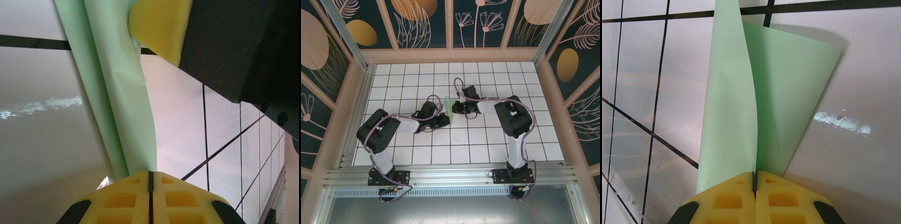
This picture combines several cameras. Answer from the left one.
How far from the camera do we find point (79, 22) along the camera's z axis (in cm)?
8.3

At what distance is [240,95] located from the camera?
0.275 ft

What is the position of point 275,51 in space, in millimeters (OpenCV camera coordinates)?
(56, -27, 80)

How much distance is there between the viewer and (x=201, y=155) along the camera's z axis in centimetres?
17.2

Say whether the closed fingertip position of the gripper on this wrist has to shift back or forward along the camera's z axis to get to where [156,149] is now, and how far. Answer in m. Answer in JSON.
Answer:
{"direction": "forward", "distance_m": 0.026}

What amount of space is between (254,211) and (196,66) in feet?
1.146

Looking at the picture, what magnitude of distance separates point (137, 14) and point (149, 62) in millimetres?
32

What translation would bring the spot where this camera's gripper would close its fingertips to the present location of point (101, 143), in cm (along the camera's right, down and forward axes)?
(-2.5, -1.9, 0.2)

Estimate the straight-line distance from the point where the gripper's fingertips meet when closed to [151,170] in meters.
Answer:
0.018

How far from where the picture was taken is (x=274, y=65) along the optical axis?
0.084 m

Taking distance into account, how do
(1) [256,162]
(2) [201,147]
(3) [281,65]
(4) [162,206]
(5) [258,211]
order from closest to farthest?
(4) [162,206] → (3) [281,65] → (2) [201,147] → (1) [256,162] → (5) [258,211]

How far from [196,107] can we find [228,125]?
0.078m

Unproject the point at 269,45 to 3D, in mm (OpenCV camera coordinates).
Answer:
(52, -29, 78)

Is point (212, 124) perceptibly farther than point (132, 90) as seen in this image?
Yes

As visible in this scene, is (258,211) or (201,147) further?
(258,211)

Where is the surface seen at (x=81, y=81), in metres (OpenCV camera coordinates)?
(-0.031, -0.015, 0.086)

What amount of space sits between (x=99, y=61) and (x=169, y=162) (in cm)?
8.7

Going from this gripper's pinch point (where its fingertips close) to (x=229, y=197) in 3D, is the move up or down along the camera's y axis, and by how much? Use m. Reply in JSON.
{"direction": "down", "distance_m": 0.072}

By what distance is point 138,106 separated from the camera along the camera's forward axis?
10.1 centimetres

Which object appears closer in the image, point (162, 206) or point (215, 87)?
point (162, 206)

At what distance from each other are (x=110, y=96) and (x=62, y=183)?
0.046m

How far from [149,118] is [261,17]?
0.071 m

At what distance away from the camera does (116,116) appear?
0.095 m

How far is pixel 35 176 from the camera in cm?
7.3

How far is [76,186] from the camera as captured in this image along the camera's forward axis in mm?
86

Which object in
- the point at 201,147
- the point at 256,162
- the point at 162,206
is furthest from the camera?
the point at 256,162

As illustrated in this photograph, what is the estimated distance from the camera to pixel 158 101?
12.5 centimetres
